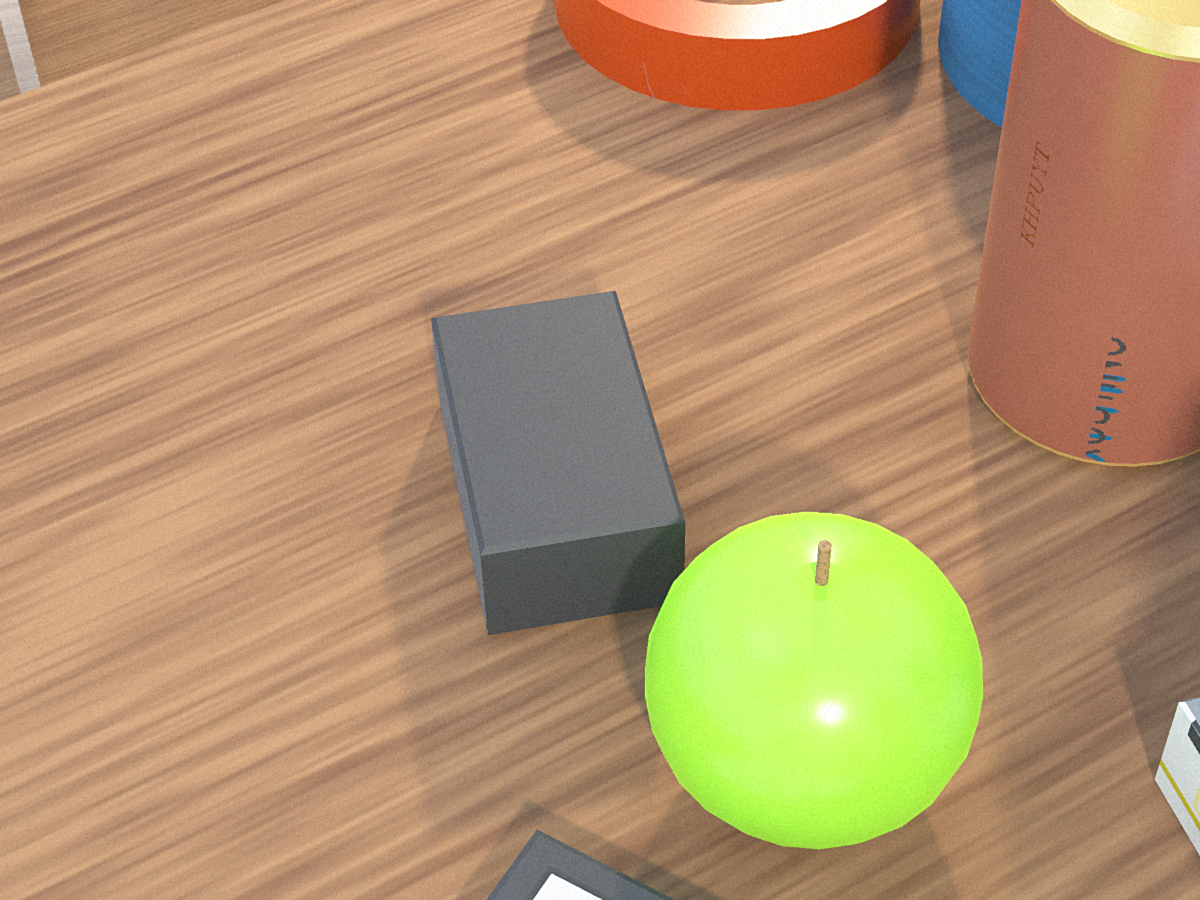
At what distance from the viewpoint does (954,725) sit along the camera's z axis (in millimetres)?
386

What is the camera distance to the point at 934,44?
23.42 inches

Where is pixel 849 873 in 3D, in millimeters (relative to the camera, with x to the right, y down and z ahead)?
(49, 83, 412)

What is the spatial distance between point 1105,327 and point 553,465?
0.401 ft

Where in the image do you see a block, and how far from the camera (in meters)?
(557, 462), 0.448 meters

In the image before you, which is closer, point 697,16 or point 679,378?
point 679,378

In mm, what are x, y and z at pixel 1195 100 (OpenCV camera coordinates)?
(114, -67, 402)

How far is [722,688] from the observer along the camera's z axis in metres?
0.38

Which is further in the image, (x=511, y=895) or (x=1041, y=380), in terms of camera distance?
(x=1041, y=380)

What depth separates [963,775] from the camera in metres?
0.43

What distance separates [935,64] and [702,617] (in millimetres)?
255

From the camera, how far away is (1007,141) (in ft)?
1.47

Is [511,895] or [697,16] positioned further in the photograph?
[697,16]

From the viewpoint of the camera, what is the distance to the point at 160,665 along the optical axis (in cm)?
45.0

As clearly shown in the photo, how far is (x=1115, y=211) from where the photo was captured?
42.7 cm

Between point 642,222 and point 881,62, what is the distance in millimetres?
92

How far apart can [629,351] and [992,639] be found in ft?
0.34

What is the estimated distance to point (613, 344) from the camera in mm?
473
